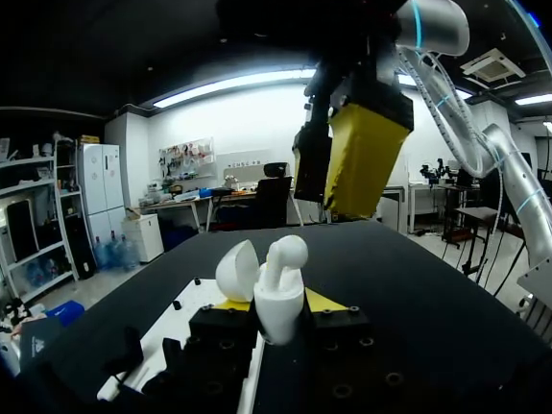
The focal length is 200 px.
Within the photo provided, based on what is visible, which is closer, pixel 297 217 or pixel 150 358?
pixel 150 358

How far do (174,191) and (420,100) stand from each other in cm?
471.4

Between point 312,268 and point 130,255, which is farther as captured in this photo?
point 130,255

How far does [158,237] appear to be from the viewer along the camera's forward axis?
2.574 metres

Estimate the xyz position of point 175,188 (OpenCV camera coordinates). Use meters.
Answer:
(-1.742, -0.325, 3.191)

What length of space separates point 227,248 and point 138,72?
12.809ft

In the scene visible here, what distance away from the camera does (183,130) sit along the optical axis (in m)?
3.184

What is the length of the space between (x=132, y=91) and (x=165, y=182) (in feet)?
6.426

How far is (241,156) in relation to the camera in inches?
122.11

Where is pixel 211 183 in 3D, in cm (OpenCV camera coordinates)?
(-105.8, -38.3, 321.0)

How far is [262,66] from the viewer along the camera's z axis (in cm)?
253.2

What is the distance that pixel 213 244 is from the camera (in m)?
0.596

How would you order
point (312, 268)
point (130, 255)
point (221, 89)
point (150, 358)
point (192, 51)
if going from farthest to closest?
point (221, 89)
point (192, 51)
point (130, 255)
point (312, 268)
point (150, 358)

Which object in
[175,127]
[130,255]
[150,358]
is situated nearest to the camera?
[150,358]

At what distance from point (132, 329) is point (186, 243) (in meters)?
0.492

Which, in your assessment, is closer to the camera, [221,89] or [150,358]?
[150,358]

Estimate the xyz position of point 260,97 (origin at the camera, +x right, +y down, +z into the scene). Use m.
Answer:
(-0.263, -1.800, 2.980)

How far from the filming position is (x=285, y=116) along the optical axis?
297.0 centimetres

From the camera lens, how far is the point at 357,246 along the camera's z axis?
0.469m

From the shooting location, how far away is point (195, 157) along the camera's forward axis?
3176mm

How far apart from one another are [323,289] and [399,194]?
92.26 inches

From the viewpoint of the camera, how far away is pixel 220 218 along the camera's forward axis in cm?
275.2

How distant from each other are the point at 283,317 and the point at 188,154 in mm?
3590
